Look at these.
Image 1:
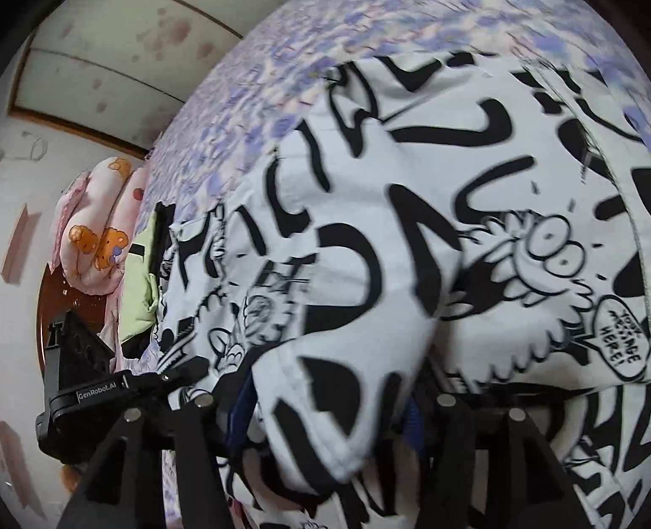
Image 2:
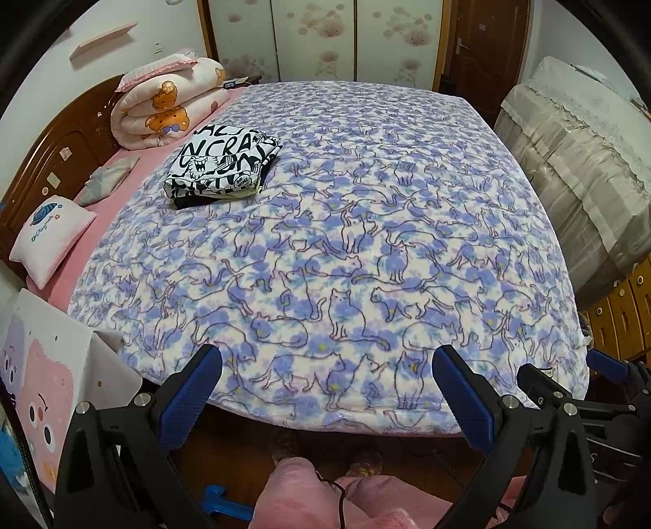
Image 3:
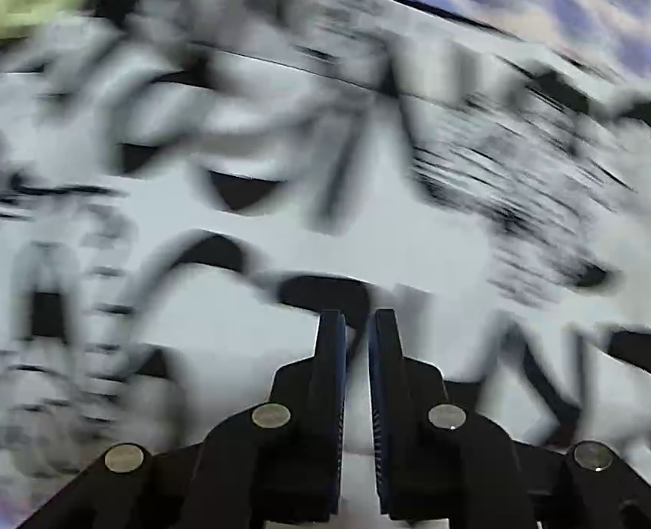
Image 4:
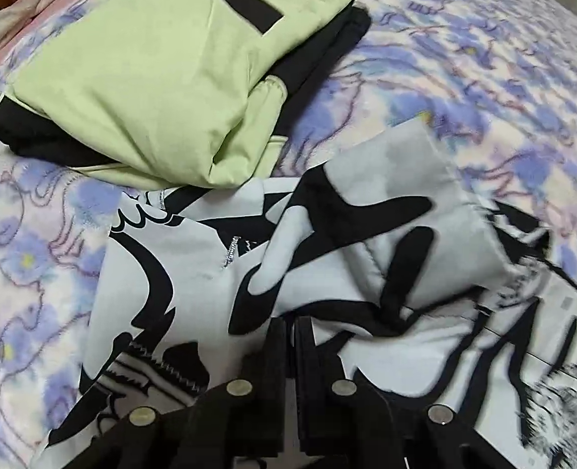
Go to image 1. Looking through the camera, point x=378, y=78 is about 6.9 inches away.
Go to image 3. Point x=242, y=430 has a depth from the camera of 3.1 inches.
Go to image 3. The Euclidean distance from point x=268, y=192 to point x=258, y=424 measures 4.8 inches.
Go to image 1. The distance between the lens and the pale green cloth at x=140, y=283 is 17.1 inches.
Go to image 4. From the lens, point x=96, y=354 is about 5.9 inches away.
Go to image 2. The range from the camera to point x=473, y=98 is 72.3 inches.
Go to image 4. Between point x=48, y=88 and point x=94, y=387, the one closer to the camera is point x=94, y=387.
